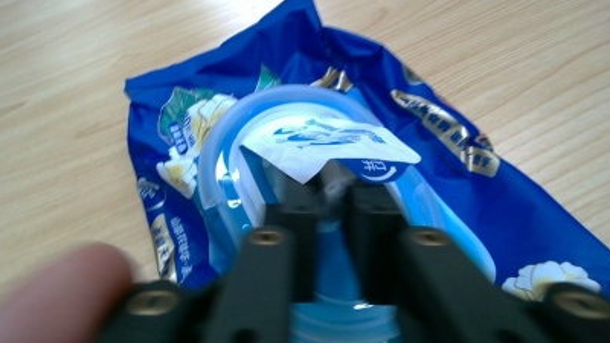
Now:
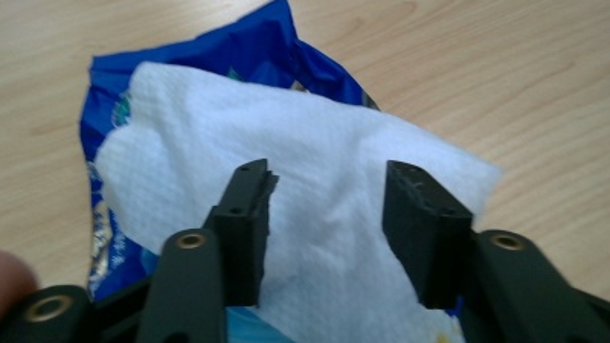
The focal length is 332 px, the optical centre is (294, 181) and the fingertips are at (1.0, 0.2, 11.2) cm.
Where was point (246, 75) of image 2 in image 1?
[278, 69]
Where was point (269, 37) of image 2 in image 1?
[296, 28]
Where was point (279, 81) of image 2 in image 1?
[313, 70]
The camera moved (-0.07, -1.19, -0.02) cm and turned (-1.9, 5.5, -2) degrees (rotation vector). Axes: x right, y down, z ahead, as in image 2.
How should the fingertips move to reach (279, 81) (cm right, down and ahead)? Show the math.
Match in image 1: (313, 70)
Lens distortion: small
Corrected for the turn = (313, 70) rotated by (1.9, -5.5, 2) degrees = (285, 58)
Shift in y = 58 - 81 = -23 px
Pixels from centre = 58 - 181 = -123 px
Depth = (focal length · move down - pixels from centre · move ahead) / shift = (332 · (-1.19) - (-123) · (-0.02)) / (-23) = (-395.08 - 2.46) / (-23) = -397.54 / (-23) = 17.3 cm
Right of the camera = (x - centre x) · depth / focal length = (279 - 294) · 17.3 / 332 = -0.8 cm
Down from the camera = (y - centre y) · depth / focal length = (81 - 181) · 17.3 / 332 = -5.2 cm
From the fingertips = (right, down, depth) - fingertips = (-0.8, -5.2, 17.3) - (1.0, 0.2, 11.2) = (-1.8, -5.4, 6.1) cm
If I closed now, would that point be between the fingertips? no
